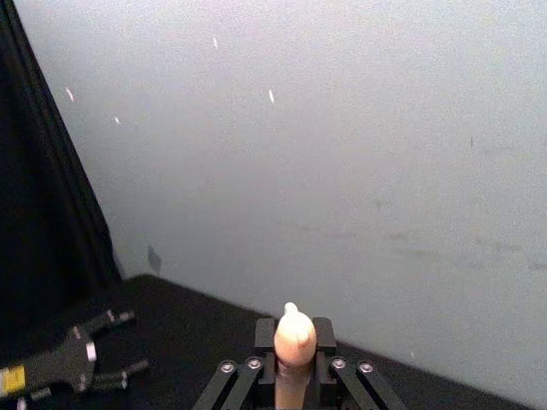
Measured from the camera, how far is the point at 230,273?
2.357 ft

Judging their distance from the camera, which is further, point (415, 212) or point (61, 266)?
point (61, 266)

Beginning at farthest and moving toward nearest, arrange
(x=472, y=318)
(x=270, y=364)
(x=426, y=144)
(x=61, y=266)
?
(x=61, y=266)
(x=472, y=318)
(x=426, y=144)
(x=270, y=364)

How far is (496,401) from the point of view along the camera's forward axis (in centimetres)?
41.5

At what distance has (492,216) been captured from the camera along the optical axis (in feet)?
1.212

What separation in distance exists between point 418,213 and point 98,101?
26.91 inches

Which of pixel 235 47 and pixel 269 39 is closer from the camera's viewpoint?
pixel 269 39

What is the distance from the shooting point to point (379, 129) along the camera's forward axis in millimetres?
415

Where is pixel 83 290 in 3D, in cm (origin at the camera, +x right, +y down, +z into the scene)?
(-50.5, 22.8, 104.1)

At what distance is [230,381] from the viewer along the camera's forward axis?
0.412 ft

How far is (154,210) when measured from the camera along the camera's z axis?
32.44 inches

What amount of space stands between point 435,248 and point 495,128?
142mm

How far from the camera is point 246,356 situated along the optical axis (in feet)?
1.896

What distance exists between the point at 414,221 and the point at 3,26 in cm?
96.2

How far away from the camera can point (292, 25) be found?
0.439m

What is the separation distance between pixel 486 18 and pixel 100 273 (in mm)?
1020

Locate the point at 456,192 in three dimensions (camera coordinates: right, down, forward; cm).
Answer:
(18.0, -1.3, 38.4)

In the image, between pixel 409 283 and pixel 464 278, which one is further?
pixel 409 283

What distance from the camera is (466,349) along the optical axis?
1.447 feet

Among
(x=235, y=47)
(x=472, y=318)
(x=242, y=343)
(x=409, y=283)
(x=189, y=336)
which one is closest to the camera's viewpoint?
(x=472, y=318)

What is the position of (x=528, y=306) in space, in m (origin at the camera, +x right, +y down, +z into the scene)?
(0.248, 0.099, 0.377)

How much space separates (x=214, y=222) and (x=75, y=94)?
473mm

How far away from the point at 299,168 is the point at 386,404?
408 millimetres
